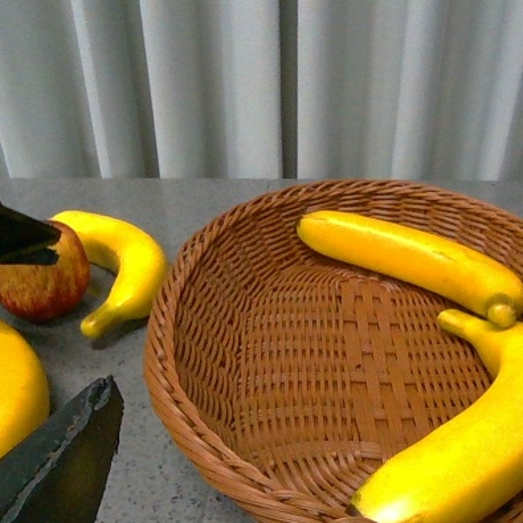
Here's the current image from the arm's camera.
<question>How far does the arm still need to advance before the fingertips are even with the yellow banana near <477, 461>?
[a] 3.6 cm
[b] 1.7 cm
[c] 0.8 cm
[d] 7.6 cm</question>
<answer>[d]</answer>
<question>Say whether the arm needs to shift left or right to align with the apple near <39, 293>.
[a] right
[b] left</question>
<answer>[b]</answer>
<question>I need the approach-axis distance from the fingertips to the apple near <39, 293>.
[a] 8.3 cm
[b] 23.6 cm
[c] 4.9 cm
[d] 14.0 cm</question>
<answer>[b]</answer>
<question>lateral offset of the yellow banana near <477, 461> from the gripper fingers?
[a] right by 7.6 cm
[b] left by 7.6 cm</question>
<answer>[a]</answer>
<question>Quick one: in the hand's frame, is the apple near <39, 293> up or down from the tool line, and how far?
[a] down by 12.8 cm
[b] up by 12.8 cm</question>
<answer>[a]</answer>
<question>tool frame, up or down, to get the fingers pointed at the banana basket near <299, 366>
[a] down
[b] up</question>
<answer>[a]</answer>
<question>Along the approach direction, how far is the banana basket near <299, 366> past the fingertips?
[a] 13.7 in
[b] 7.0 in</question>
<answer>[b]</answer>
